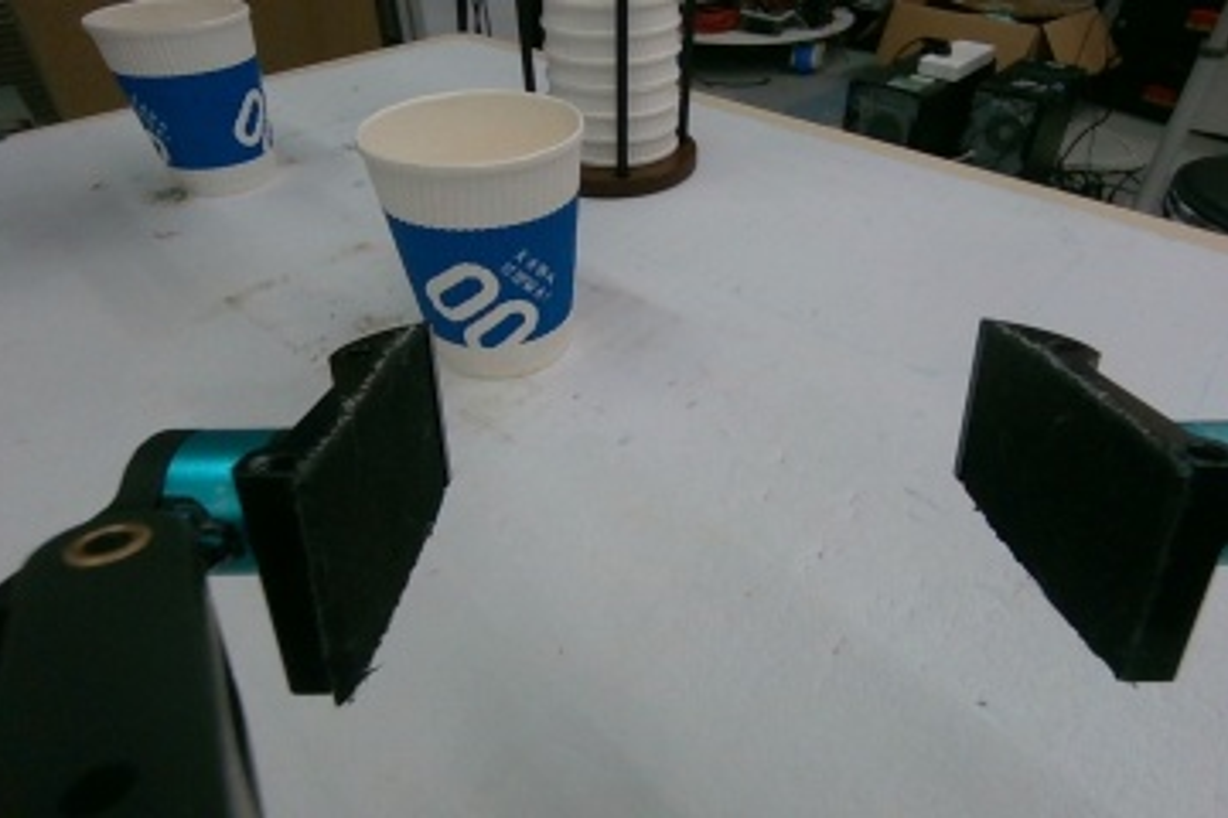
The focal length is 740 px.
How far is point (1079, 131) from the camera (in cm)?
179.4
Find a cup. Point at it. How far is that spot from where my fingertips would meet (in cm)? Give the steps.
Where the fingertips would meet: at (703, 451), depth ≈ 11.2 cm
Cup: at (496, 134), depth ≈ 28.8 cm
Ahead = object depth − fingertip depth = 28.8 − 11.2 = 17.6 cm
Right of the fingertips ≈ -6.7 cm
Down from the fingertips ≈ -11.3 cm
Straight-line distance = √(ahead² + right² + down²) = √(17.6² + (-6.7)² + (-11.3)²) = 22.0 cm
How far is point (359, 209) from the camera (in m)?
0.416
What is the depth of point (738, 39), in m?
2.762
